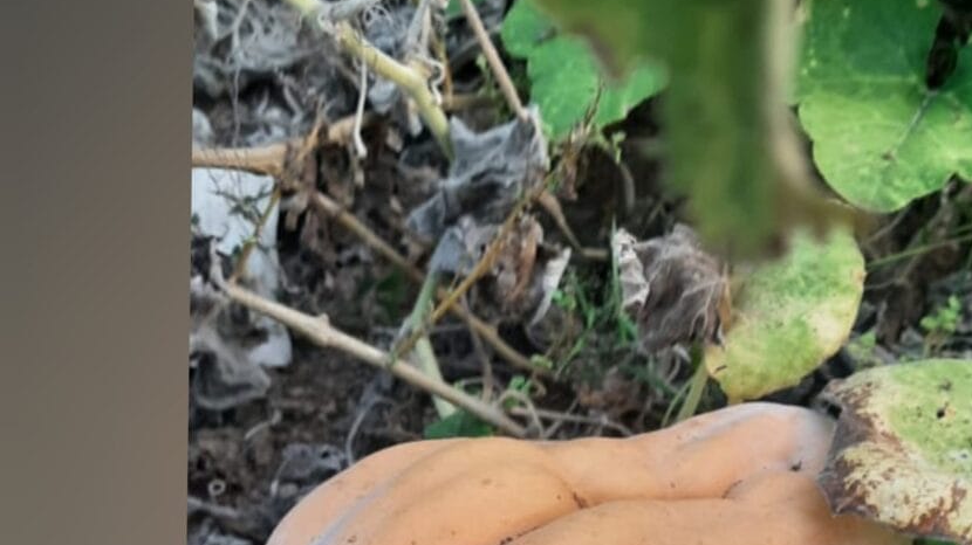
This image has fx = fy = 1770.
Could you tell me the width of the thin twig at (369,356)? Answer: 0.9 cm
Estimate how far from the lens the plant stalk at (336,30) is. Answer: 86.1 cm
Distance between the plant stalk at (336,30) and the thin twig at (369,356) please Answer: 15.9 cm
Along whichever side is longest, how long is the thin twig at (369,356)? Answer: 16.4 cm
